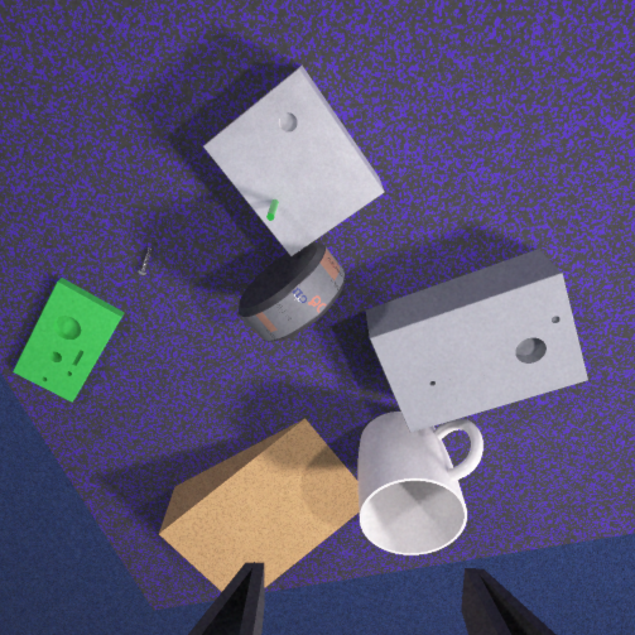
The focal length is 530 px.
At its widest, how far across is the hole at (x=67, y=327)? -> 0.025 m
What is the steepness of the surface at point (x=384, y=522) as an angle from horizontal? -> 89 deg
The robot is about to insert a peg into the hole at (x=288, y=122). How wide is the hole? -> 0.013 m
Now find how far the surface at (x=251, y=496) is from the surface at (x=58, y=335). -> 0.244 m
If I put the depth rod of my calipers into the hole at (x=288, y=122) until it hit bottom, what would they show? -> 0.005 m
